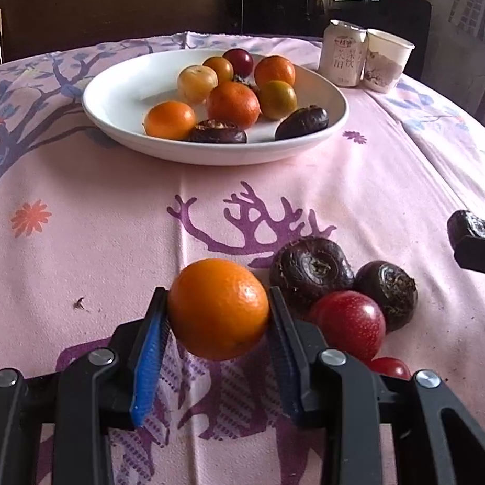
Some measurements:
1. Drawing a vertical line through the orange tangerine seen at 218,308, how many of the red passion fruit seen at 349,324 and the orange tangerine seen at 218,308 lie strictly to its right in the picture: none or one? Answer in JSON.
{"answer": "one"}
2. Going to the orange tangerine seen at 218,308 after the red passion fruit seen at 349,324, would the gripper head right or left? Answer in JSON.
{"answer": "left"}
